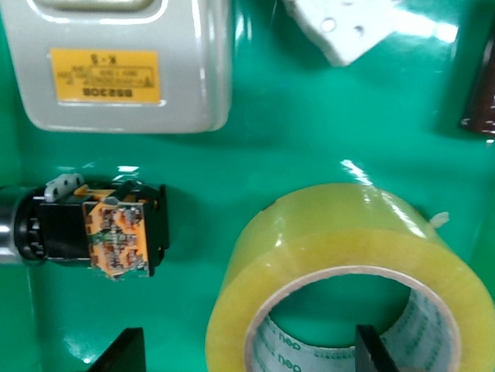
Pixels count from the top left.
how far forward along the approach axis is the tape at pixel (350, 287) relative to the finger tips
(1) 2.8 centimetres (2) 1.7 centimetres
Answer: 2
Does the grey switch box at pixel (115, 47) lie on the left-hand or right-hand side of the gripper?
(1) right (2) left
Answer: 2
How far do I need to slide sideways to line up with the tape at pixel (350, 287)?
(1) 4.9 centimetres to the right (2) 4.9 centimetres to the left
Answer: 1
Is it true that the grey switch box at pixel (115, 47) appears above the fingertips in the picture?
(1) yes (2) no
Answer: 1
